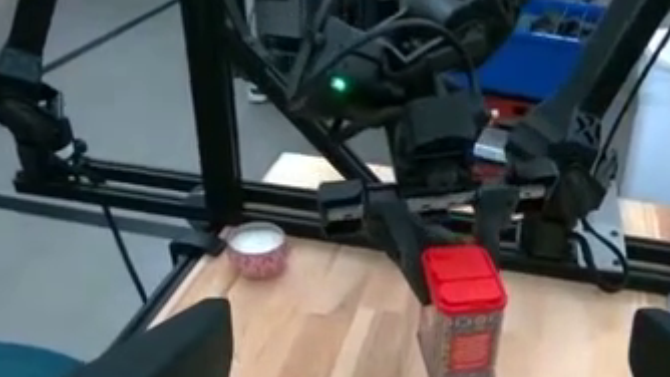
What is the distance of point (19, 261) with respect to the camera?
75.73 inches

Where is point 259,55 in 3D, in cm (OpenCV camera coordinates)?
(-7.2, -13.0, 65.1)

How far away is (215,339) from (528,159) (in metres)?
0.55

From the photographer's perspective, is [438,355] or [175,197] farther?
[175,197]

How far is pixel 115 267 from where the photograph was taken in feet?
6.23

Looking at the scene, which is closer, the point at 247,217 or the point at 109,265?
the point at 247,217

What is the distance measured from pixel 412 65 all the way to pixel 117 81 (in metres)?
2.89

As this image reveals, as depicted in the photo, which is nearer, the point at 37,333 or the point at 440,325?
the point at 440,325

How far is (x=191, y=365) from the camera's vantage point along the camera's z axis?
0.09 m

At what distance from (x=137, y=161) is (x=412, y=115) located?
2149 mm

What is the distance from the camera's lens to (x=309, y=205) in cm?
77.8

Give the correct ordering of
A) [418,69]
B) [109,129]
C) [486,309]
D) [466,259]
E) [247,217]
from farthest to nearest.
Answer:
[109,129]
[247,217]
[418,69]
[466,259]
[486,309]

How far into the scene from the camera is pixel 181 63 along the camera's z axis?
331.7cm

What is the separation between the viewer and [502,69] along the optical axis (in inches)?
78.62

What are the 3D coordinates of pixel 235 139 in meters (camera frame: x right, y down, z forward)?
(-0.106, -0.052, 0.716)

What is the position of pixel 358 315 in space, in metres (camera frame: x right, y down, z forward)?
(0.023, 0.124, 0.629)

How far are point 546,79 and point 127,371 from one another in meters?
2.04

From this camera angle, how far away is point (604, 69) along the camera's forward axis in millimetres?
586

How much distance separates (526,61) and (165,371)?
2017mm

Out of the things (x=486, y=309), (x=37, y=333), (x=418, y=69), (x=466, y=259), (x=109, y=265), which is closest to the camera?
(x=486, y=309)

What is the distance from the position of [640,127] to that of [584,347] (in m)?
1.45

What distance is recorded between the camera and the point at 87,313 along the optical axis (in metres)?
1.73

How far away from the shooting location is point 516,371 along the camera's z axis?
562 mm
